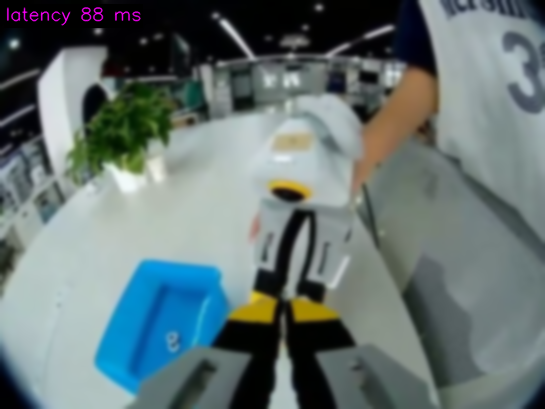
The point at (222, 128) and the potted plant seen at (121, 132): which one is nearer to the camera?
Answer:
The potted plant seen at (121, 132).
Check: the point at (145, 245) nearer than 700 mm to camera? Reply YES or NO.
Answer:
YES
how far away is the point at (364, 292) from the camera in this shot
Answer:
It's roughly 216 mm from the lens.
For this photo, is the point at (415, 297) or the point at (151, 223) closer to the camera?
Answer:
Should be the point at (415, 297).
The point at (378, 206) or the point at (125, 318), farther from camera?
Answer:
It's the point at (378, 206).
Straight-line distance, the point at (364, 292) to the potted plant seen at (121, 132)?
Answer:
Roughly 596 mm in a straight line.
